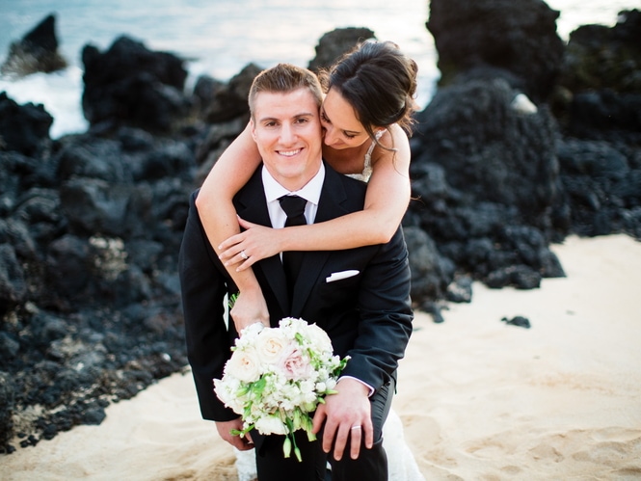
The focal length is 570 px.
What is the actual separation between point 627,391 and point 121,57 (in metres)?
15.2

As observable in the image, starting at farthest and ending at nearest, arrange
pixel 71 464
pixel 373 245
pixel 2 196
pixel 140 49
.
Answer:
pixel 140 49 > pixel 2 196 > pixel 71 464 > pixel 373 245

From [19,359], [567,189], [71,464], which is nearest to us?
[71,464]

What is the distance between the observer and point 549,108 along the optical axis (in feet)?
43.2

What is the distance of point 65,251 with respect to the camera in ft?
22.1

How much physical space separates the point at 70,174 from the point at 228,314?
644cm

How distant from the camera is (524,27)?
1206cm

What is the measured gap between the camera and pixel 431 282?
6.78 m

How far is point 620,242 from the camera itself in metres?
8.38

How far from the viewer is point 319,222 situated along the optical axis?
135 inches

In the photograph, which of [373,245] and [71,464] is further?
[71,464]

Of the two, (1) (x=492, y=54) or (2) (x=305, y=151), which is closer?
(2) (x=305, y=151)

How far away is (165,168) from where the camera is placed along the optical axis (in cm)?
1000

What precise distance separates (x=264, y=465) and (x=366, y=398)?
2.75 ft

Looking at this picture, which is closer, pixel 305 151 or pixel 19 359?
pixel 305 151

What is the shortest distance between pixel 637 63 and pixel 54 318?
14786 mm

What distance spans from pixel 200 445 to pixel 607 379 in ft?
11.4

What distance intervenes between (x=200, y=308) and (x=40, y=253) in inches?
172

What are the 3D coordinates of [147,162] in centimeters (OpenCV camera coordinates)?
(-305, -138, 1003)

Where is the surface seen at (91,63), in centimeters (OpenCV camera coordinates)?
(-651, -504, 1609)

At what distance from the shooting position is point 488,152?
29.3ft

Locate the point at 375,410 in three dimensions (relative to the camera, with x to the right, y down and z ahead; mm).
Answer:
(298, 922, 3113)

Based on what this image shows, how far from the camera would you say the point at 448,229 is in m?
8.20
